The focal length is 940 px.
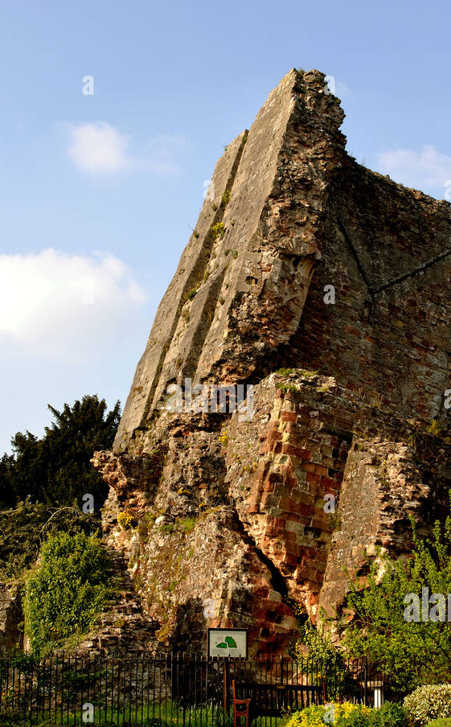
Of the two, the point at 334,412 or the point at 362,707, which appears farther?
the point at 334,412

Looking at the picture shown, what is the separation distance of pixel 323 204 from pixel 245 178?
4168 mm

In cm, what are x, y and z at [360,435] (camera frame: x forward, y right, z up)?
(2352, 339, -181)

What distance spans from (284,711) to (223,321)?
12.3 meters

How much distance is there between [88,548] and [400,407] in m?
12.5

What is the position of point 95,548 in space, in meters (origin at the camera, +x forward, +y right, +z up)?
(24.79, -3.49, -4.94)

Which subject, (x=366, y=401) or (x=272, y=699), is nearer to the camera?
(x=272, y=699)

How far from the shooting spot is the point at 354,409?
23757 millimetres

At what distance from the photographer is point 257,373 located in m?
26.8

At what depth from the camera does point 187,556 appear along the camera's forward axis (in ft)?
76.8

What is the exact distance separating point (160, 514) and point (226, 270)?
853 cm

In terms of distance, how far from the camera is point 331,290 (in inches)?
1217

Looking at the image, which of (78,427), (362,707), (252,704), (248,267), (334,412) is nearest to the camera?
(362,707)

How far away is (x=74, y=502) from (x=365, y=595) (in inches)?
811

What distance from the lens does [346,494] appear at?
22480 millimetres

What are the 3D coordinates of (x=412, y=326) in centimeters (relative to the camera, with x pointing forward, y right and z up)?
(3363, 666, 128)

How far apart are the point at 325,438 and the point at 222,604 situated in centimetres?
485

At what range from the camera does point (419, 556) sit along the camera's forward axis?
1905cm

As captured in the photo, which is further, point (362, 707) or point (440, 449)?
point (440, 449)

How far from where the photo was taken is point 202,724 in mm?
18233

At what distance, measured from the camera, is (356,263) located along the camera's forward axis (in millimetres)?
32542

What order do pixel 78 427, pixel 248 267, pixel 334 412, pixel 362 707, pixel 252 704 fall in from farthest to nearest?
1. pixel 78 427
2. pixel 248 267
3. pixel 334 412
4. pixel 252 704
5. pixel 362 707

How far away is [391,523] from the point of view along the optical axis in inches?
805
